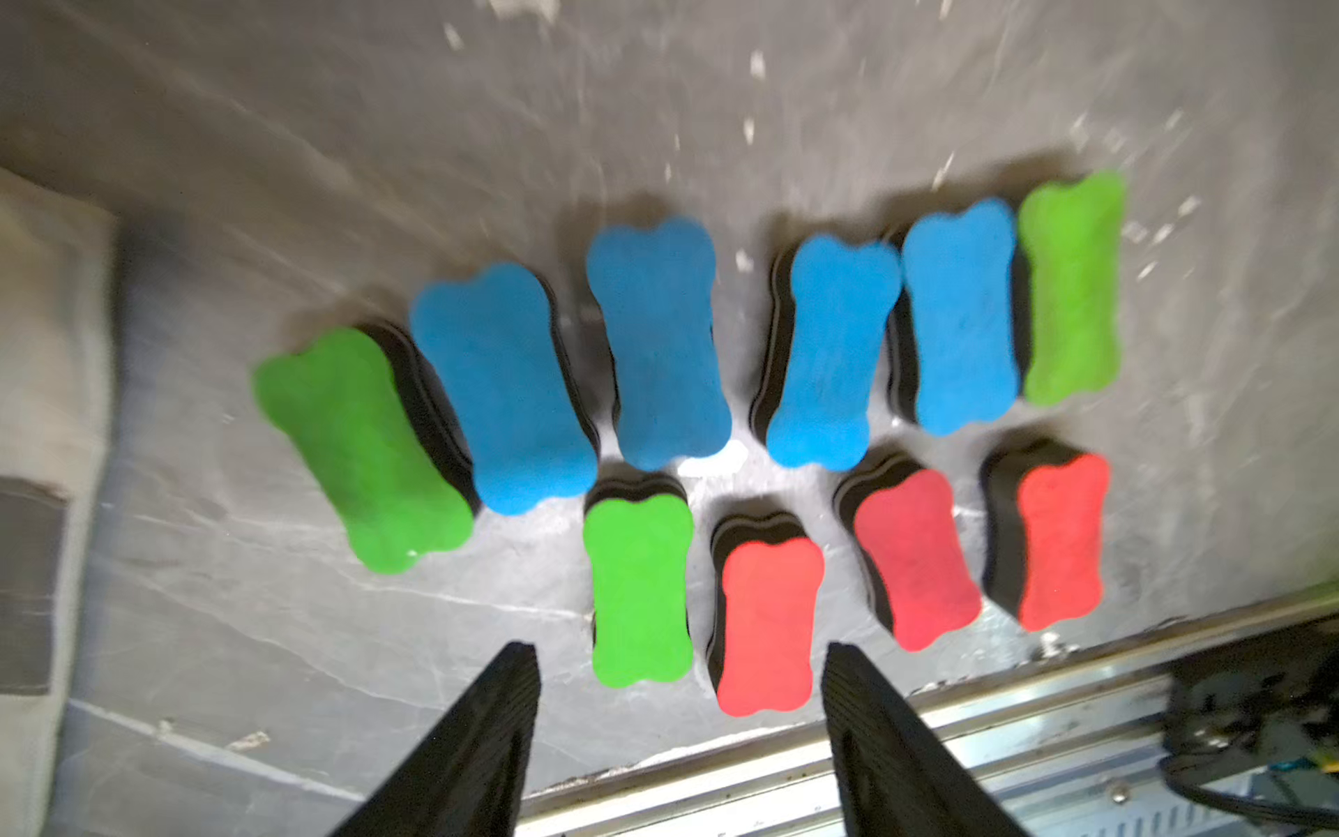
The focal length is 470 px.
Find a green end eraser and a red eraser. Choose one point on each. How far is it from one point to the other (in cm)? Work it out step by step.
Green end eraser: pixel (639, 518), depth ~ 16.0 cm
Red eraser: pixel (895, 503), depth ~ 17.3 cm
Difference across the image ~ 9.4 cm
Depth difference = 17.3 - 16.0 = 1.3 cm
Total distance = sqrt(difference across the image**2 + depth difference**2) = sqrt(9.4**2 + 1.3**2) = 9.5 cm
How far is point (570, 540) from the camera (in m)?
0.178
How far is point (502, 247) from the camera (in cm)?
15.0
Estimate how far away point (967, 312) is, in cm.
15.7
